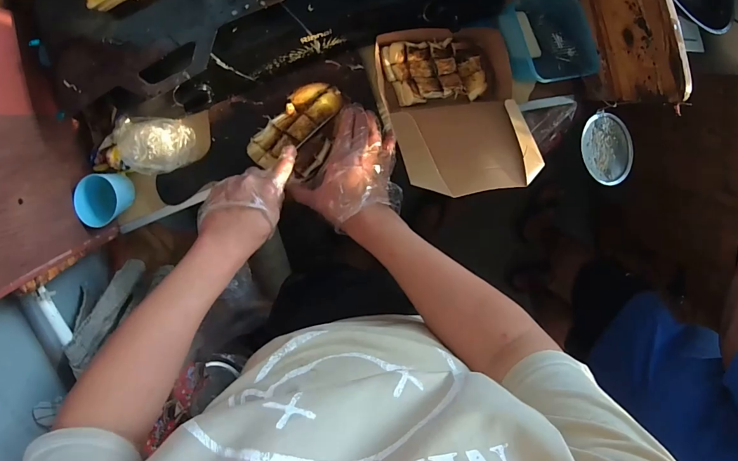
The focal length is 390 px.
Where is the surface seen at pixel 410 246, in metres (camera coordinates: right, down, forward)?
(0.046, 0.017, 0.437)

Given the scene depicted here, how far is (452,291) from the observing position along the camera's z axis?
39.0 cm

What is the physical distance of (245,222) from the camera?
414 mm

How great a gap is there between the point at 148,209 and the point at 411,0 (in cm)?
49.3

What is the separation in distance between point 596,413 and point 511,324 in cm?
13.6

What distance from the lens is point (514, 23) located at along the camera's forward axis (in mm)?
465

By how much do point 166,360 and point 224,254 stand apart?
12.9 cm

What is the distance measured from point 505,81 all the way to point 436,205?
0.77 metres

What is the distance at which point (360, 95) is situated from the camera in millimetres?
540

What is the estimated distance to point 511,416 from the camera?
0.686ft

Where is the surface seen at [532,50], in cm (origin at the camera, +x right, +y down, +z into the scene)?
(25.7, -28.7, 52.9)

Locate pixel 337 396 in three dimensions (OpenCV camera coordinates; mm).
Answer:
(-21, 117, 258)

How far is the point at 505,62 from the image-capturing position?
1.665 ft

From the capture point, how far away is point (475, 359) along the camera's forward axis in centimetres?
35.9

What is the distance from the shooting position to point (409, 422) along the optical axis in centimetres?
24.8

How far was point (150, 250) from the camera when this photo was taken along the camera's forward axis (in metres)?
0.72

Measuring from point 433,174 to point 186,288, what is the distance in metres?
0.30
